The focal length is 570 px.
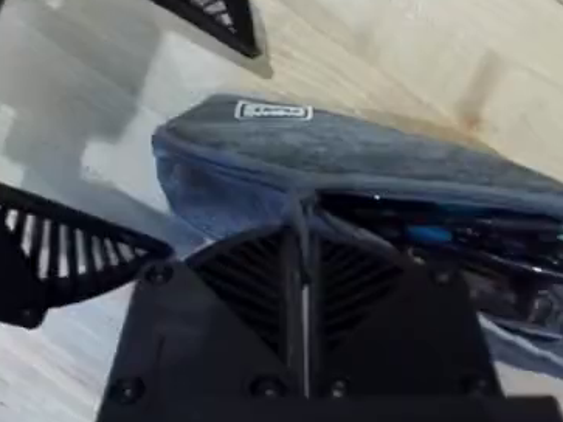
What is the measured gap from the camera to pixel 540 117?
0.316m

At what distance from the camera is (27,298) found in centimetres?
20.6

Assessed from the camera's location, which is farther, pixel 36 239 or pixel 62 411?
pixel 62 411

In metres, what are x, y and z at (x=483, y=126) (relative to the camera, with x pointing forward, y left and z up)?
(0.316, -0.114, 0.048)

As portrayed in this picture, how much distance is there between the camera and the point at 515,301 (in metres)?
0.254

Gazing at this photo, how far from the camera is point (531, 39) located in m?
0.314

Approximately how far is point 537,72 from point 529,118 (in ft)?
0.088

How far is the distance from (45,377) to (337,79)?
0.233 metres

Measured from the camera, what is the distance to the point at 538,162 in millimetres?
317

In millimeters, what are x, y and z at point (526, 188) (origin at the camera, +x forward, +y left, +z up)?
(228, -100, 9)

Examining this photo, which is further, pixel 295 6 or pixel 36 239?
pixel 295 6

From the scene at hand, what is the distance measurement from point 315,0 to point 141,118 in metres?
0.117

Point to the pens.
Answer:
[523,241]

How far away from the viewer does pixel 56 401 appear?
325 millimetres

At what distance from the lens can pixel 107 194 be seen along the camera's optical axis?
12.55 inches

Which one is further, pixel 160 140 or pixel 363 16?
pixel 363 16

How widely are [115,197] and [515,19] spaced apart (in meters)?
0.246

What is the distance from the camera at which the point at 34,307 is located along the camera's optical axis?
0.208 meters
